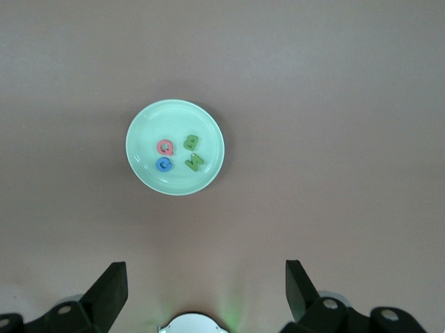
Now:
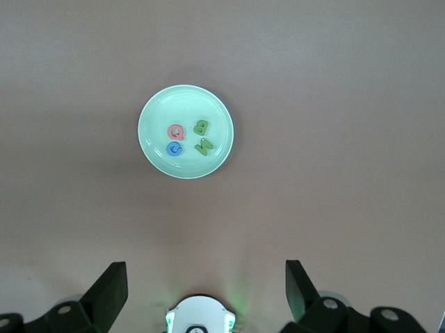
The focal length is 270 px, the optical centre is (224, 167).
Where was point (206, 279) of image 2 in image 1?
[198, 296]
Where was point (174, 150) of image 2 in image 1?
[164, 166]
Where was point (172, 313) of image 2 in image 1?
[164, 331]
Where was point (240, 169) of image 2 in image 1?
[232, 184]
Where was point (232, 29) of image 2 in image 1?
[222, 42]
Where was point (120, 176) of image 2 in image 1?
[109, 192]
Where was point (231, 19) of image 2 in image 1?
[220, 32]
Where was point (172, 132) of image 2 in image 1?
[162, 148]
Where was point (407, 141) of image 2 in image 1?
[403, 155]
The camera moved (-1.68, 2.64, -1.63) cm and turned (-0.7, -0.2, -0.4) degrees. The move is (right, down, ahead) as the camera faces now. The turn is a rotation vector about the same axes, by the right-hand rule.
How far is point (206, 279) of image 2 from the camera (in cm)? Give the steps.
Match in image 1: (198, 296)
Lens distortion: small
Corrected for the turn = (198, 296) rotated by (0.7, 0.2, 0.4) degrees = (198, 292)
Parallax in y = 292 - 279 = 13 px
Pixels from centre = 292 - 167 = 125 px
Depth = (focal length * move down - pixels from centre * move ahead) / parallax = (270 * 2.64 - 125 * (-1.63)) / 13 = (712.8 - (-203.75)) / 13 = 916.55 / 13 = 70.5 cm
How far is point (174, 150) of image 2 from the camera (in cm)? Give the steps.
Match in image 1: (164, 166)
Lens distortion: small
Corrected for the turn = (164, 166) rotated by (0.7, 0.2, 0.4) degrees = (165, 162)
Parallax in y = 162 - 150 = 12 px
Pixels from centre = 162 - 167 = -5 px
Depth = (focal length * move down - pixels from centre * move ahead) / parallax = (270 * 2.64 - (-5) * (-1.63)) / 12 = (712.8 - 8.15) / 12 = 704.65 / 12 = 58.7 cm
